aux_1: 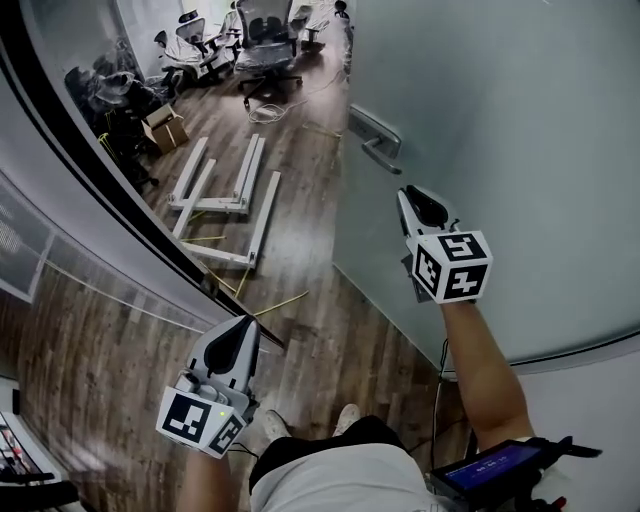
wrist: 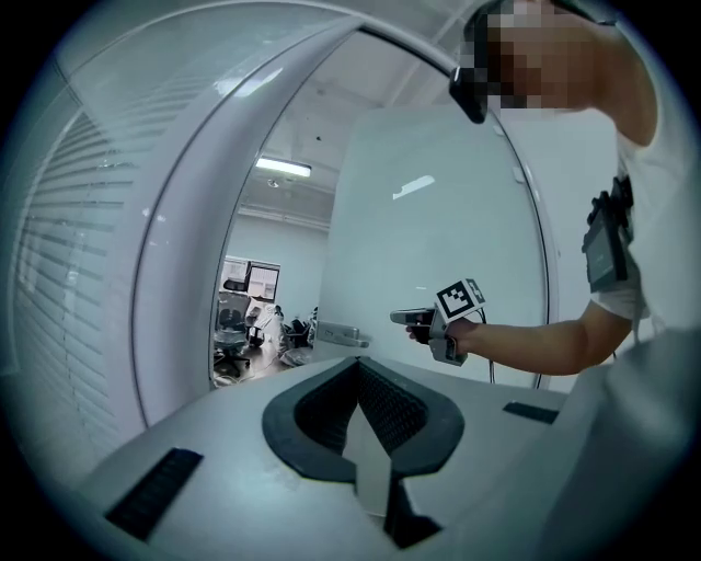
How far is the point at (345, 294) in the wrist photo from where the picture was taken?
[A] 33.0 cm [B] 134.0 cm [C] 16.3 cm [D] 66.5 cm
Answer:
[D] 66.5 cm
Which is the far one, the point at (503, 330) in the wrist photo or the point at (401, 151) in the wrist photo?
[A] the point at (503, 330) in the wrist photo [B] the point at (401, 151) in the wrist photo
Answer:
[B] the point at (401, 151) in the wrist photo
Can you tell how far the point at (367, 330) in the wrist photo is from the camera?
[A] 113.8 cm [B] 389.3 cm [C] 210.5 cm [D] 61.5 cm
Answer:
[D] 61.5 cm
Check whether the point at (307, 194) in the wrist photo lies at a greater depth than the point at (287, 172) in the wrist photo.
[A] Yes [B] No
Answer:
[A] Yes
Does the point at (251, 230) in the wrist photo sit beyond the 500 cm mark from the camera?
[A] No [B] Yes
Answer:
[A] No
